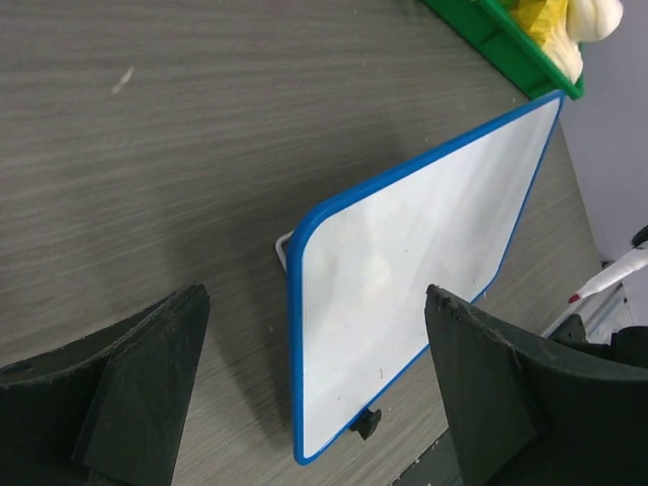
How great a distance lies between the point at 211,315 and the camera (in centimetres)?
27.6

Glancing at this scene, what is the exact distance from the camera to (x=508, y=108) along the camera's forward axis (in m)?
0.568

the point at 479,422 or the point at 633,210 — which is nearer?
the point at 479,422

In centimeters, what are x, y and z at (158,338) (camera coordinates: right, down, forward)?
(-4.3, 2.4, 10.2)

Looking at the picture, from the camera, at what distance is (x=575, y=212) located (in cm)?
65.5

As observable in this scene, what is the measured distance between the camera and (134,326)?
100 millimetres

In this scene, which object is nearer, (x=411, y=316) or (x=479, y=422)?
(x=479, y=422)

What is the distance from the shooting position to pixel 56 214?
23.2cm

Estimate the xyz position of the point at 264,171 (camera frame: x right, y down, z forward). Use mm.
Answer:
(-48, -59, 318)

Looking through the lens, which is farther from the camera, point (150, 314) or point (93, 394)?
point (150, 314)

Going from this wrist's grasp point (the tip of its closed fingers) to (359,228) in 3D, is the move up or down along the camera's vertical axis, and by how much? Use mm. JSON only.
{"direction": "up", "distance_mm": 26}

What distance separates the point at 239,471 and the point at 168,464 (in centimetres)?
18.9

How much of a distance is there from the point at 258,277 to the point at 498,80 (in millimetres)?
474

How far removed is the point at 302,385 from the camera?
0.216m

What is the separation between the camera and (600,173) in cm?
67.2

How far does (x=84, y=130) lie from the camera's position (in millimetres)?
247

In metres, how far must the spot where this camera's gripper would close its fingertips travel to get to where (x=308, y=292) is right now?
0.028

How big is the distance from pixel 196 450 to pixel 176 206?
0.163 meters

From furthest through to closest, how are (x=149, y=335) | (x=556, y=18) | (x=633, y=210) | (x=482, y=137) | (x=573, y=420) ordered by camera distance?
(x=633, y=210) → (x=556, y=18) → (x=482, y=137) → (x=149, y=335) → (x=573, y=420)

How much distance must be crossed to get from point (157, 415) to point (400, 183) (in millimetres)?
143

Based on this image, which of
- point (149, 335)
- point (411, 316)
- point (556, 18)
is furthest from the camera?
point (556, 18)

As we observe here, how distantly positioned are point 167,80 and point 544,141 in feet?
1.012

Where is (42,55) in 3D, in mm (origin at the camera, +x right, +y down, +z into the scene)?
(-172, -115, 239)

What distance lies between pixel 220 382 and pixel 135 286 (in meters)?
0.087

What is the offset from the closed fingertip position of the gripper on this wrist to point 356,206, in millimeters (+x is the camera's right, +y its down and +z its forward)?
(17, -35, 25)

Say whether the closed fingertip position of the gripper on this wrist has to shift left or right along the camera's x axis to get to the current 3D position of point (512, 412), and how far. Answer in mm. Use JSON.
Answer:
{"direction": "right", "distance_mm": 43}

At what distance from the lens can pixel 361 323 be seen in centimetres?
23.8
